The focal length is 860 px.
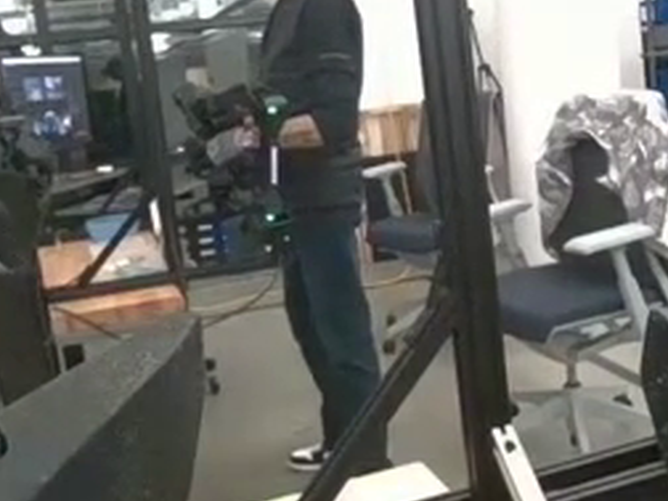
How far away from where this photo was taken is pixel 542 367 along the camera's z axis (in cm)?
327.3

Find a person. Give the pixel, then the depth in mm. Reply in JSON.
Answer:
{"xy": [319, 168], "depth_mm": 2229}

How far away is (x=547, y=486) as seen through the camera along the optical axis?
842mm

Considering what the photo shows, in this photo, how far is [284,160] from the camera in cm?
222.6

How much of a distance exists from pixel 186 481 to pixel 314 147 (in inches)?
83.89

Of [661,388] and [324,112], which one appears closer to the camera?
[661,388]

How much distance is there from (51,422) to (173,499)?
0.02m

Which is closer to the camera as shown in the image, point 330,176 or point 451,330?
point 451,330

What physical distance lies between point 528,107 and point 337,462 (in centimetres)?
422.3

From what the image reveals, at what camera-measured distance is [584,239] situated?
7.830 feet

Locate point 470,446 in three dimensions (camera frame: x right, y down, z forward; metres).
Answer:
(0.123, 0.175, 0.778)

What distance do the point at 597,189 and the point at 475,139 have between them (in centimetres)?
204.5

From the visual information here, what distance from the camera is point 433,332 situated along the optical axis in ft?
2.45

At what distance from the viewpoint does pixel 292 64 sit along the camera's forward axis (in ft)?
7.25

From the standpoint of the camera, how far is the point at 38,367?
0.63m

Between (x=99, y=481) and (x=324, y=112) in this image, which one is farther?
(x=324, y=112)

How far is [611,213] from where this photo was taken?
8.450 feet

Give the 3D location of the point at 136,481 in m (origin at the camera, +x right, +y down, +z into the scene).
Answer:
(-0.018, 0.021, 0.082)
